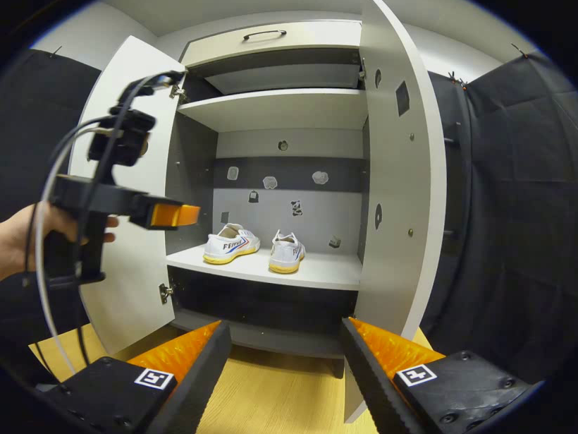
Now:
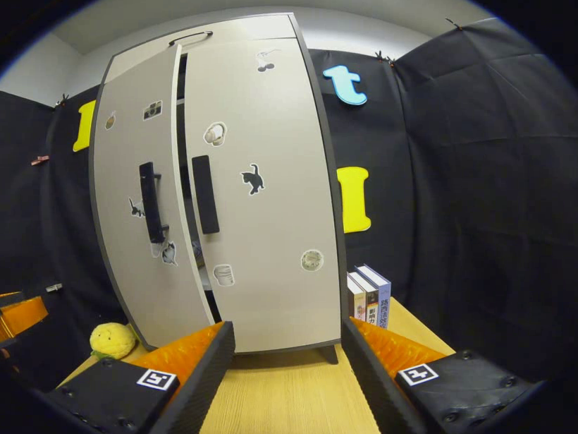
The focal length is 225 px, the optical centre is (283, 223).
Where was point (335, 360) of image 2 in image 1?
[340, 374]
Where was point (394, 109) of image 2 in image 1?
[463, 135]
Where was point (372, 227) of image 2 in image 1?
hidden
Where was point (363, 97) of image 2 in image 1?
hidden
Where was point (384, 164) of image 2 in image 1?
hidden
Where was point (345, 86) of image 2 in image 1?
hidden
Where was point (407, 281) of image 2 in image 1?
[438, 316]
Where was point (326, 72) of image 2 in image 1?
hidden
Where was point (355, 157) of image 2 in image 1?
hidden
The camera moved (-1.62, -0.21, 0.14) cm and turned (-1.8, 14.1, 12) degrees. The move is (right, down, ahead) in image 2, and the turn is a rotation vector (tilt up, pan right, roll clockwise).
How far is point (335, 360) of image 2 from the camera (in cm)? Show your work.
In image 1: (340, 374)
Lens distortion: too large to triangulate
Depth by eye ≈ 48.3 cm
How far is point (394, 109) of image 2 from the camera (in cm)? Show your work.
In image 1: (463, 135)
Lens distortion: too large to triangulate
Depth by eye ≈ 89.6 cm
